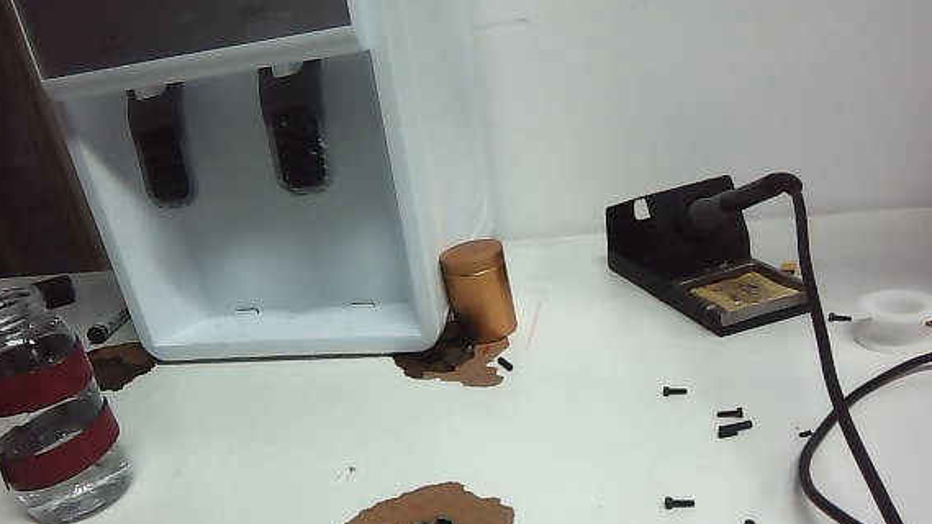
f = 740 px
If you removed whichever of the bottle seen at (23,367) or the copper cylinder seen at (475,264) is further left in the image, which would remain?
(a) the bottle
(b) the copper cylinder
(b)
Reading this photo right to left, which comes first, the copper cylinder seen at (475,264) or the bottle seen at (23,367)?
(a) the bottle
(b) the copper cylinder
(b)
Viewing this photo on a small screen that starts at the top and scrolls down, which of the bottle seen at (23,367) or the copper cylinder seen at (475,264) comes into view first?
(a) the copper cylinder
(b) the bottle
(a)
